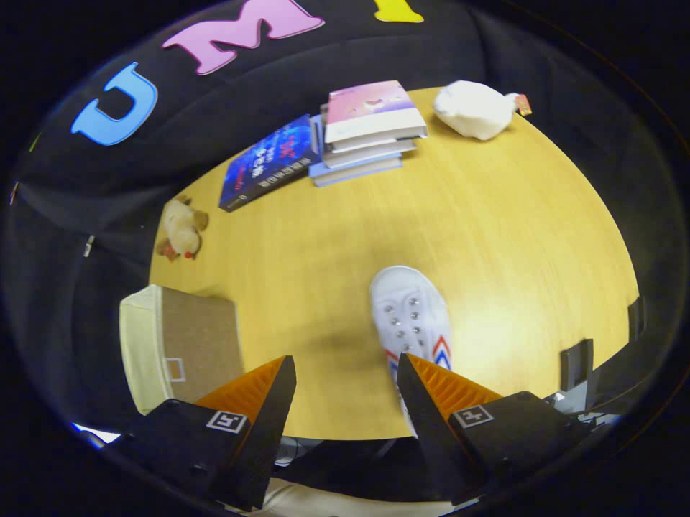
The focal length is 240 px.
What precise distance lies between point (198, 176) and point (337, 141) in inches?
27.10

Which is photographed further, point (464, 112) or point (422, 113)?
point (422, 113)

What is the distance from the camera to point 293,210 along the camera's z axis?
1.408 ft

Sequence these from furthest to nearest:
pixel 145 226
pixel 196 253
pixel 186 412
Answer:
1. pixel 145 226
2. pixel 196 253
3. pixel 186 412

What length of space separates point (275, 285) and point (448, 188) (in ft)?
1.096

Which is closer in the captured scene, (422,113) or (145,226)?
(422,113)

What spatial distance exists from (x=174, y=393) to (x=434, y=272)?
0.392 meters

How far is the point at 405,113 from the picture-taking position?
30.9cm

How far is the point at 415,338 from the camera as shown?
0.229 m

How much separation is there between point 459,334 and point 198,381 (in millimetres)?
364

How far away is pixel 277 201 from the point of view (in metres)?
0.458

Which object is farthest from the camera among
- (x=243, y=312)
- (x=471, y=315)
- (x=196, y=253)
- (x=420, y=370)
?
(x=196, y=253)

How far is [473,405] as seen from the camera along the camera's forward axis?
7.0 cm

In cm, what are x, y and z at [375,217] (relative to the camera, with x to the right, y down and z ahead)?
(4.7, -7.3, 35.7)

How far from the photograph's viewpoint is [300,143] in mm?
398

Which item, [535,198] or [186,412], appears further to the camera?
[535,198]

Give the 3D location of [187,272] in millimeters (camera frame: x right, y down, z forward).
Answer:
(-395, 36, 499)

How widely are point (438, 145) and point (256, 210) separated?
39.7cm

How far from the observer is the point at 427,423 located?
7.1cm

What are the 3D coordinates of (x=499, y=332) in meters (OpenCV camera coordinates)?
(0.189, 0.101, 0.230)

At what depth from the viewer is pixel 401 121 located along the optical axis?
0.305 m

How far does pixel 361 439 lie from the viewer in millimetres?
242

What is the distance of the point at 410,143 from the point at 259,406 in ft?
1.357
